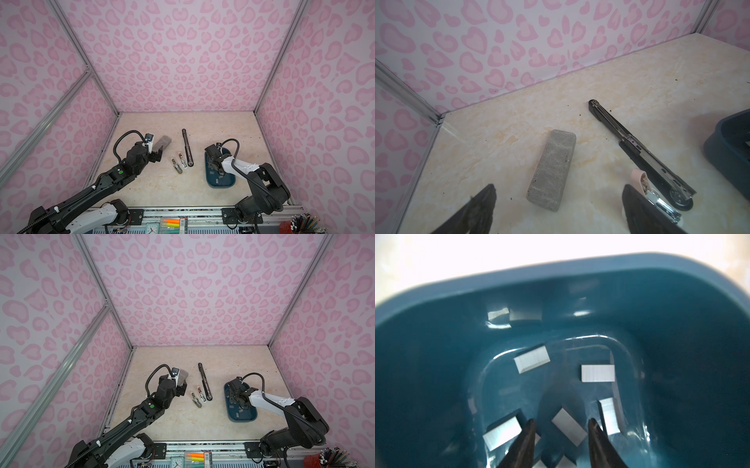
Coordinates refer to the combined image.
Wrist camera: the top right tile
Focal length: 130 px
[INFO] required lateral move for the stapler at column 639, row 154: right
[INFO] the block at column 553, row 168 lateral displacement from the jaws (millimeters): left: 6
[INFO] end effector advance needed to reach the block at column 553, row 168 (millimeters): 145
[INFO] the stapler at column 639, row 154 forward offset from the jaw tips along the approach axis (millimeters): 155
